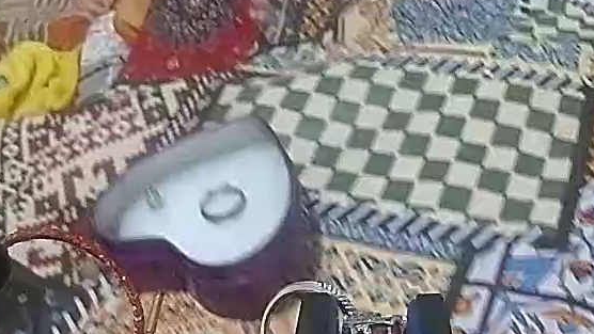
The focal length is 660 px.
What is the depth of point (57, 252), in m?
0.336
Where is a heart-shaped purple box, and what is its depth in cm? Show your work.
Position in the image: (212, 216)
Edge pixels: (138, 286), (291, 163)
Size in pixels = √((291 - 138)² + (286 - 163)²) = 196 px
Actual size ≈ 9.1 cm
Depth = focal length × actual size / size in pixels = 660 × 9.1 / 196 = 30.6 cm
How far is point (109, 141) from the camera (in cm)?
38.6
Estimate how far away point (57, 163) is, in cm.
38.2
